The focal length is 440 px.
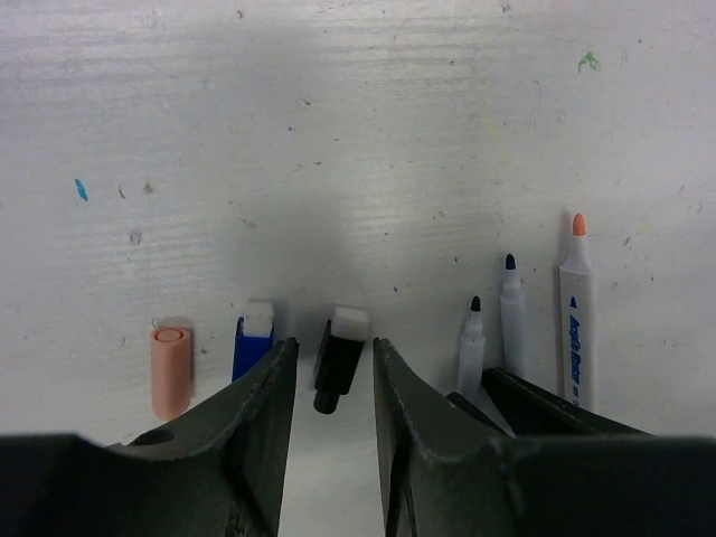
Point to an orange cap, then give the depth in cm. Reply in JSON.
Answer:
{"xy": [170, 369], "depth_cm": 14.3}

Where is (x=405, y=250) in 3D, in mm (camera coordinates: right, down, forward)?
(14, -7, 150)

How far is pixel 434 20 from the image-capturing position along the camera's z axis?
123mm

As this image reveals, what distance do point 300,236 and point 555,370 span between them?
4.85 inches

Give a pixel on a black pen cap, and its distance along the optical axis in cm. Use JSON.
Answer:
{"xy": [339, 356], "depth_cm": 15.0}

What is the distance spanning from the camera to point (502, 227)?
0.153 metres

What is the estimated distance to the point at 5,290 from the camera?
13.1 centimetres

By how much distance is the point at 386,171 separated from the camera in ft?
0.453

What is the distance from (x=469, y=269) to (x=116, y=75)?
0.405 ft

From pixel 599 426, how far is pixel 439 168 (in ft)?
0.317

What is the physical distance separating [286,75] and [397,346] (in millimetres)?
100

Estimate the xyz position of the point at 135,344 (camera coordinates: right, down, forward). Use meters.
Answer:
(-0.077, 0.024, 0.146)

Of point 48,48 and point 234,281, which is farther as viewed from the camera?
point 234,281

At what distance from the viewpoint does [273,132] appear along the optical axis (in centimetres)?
12.7

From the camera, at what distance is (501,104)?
0.136 metres

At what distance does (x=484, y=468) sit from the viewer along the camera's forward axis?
36 millimetres

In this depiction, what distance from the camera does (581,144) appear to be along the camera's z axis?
0.146 meters

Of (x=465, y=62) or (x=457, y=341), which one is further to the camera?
(x=457, y=341)

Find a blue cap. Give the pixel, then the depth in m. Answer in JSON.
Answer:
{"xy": [252, 341], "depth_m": 0.140}

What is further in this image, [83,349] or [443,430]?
[83,349]
